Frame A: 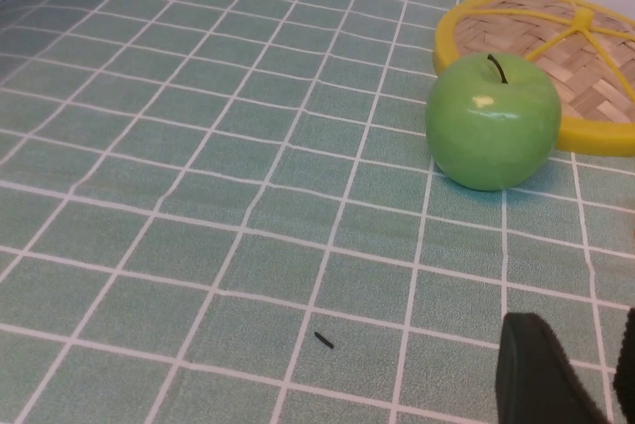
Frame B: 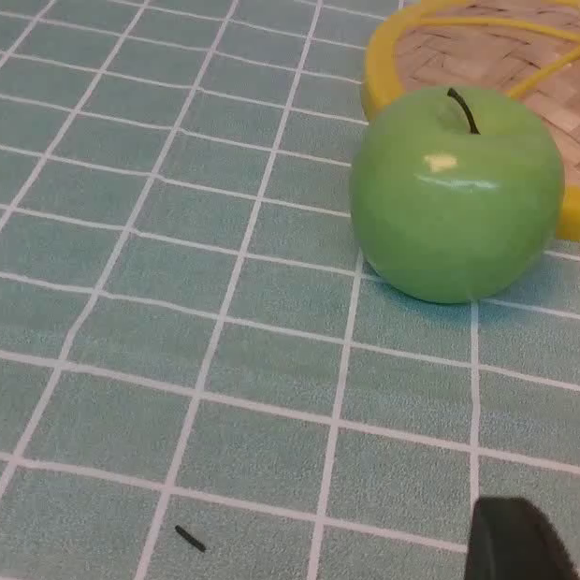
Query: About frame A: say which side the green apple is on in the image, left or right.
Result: right
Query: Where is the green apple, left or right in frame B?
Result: right
